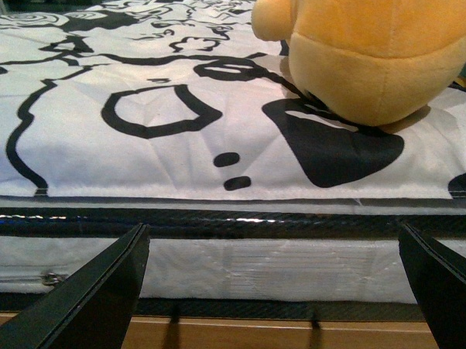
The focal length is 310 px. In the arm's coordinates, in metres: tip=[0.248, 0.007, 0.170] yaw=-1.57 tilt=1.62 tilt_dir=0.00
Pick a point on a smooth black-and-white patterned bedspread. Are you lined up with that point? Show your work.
Smooth black-and-white patterned bedspread: at (147, 95)
Where the gripper would land if it went straight down: (271, 246)
Gap right in the picture: about -0.079 m
Gap up in the picture: about 0.133 m
Picture right, in the arm's axes = (cos(yaw), sin(yaw)) = (cos(-1.57), sin(-1.57)) = (0.001, -1.000)
Picture up, in the arm's axes = (-sin(yaw), cos(yaw)) = (1.000, 0.001)
Move = gap right * picture right + gap up * picture up = -0.079 * (0.001, -1.000) + 0.133 * (1.000, 0.001) = (0.133, 0.079) m
Target = tip + move = (0.248, 0.007) + (0.133, 0.079) = (0.381, 0.086) m
Length of the move = sqrt(0.133^2 + 0.079^2) = 0.155 m
Lined up (within 0.02 m)? 0.155 >= 0.02, so no
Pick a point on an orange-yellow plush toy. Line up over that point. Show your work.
Orange-yellow plush toy: at (379, 43)
Where the gripper would land if it went straight down: (271, 246)
Gap right in the picture: about 0.057 m
Gap up in the picture: about 0.083 m
Picture right, in the arm's axes = (cos(yaw), sin(yaw)) = (cos(-1.57), sin(-1.57)) = (0.001, -1.000)
Picture up, in the arm's axes = (-sin(yaw), cos(yaw)) = (1.000, 0.001)
Move = gap right * picture right + gap up * picture up = 0.057 * (0.001, -1.000) + 0.083 * (1.000, 0.001) = (0.083, -0.057) m
Target = tip + move = (0.248, 0.007) + (0.083, -0.057) = (0.331, -0.050) m
Length of the move = sqrt(0.083^2 + (-0.057)^2) = 0.101 m
Already lined up (within 0.02 m)? 0.101 >= 0.02, so no
